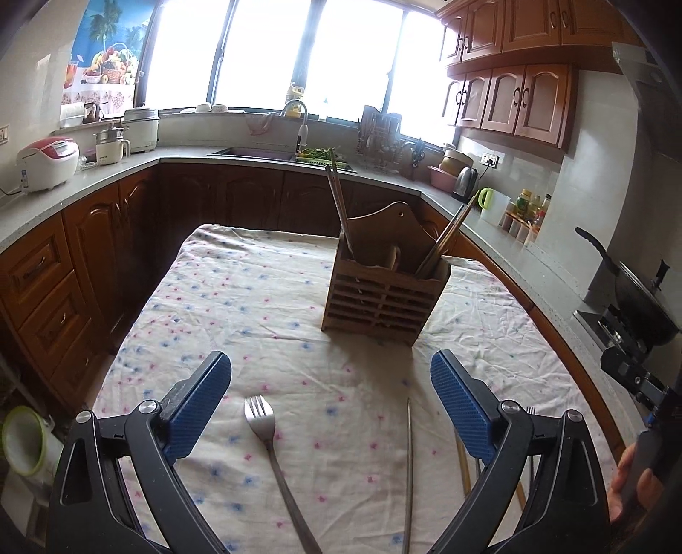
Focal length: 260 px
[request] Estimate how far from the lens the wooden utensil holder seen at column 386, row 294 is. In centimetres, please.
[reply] About 32.9 centimetres.
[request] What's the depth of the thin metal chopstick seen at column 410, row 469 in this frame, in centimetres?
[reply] I'd estimate 20.9 centimetres.
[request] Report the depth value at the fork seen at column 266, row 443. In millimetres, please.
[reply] It's about 210 millimetres away.
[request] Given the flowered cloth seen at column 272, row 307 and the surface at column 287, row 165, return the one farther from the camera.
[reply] The surface at column 287, row 165, it's more distant.
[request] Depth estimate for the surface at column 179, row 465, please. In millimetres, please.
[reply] I'd estimate 168 millimetres.
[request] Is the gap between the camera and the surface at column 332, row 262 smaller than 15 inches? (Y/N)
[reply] N
